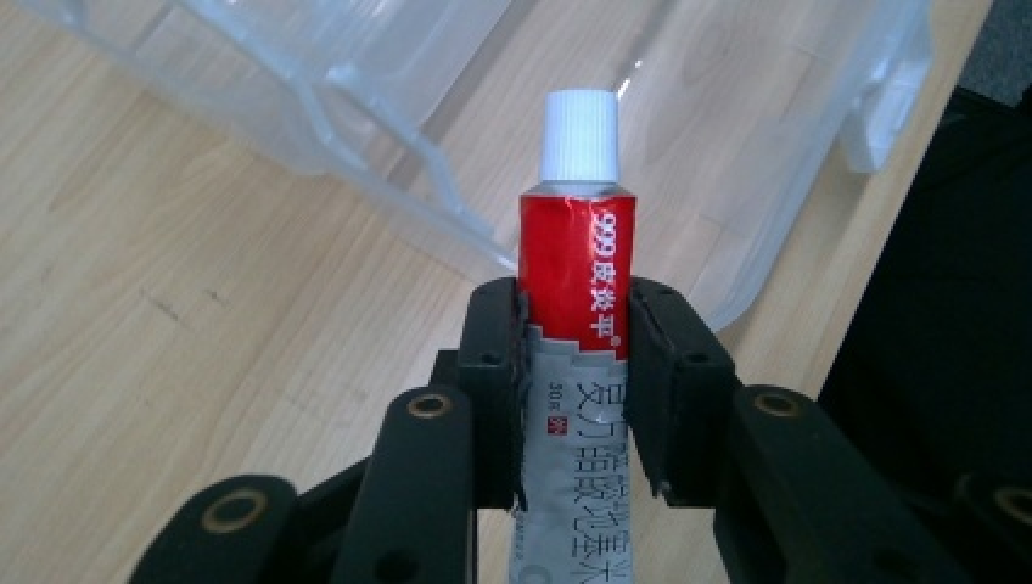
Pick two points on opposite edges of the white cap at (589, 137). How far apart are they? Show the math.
Physical span ≈ 1.4 cm
Endpoints: (543, 137), (617, 137)
Span in the image = 617 - 543 = 74 px
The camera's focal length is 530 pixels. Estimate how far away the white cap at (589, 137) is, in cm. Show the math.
Depth = focal length × physical span / span in the image = 530 × 1.4 / 74 = 10.0 cm
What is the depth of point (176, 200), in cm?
30.0
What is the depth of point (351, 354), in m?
0.273
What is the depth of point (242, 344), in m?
0.277
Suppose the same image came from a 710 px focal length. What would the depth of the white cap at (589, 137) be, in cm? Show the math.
Depth = focal length × physical span / span in the image = 710 × 1.4 / 74 = 13.4 cm
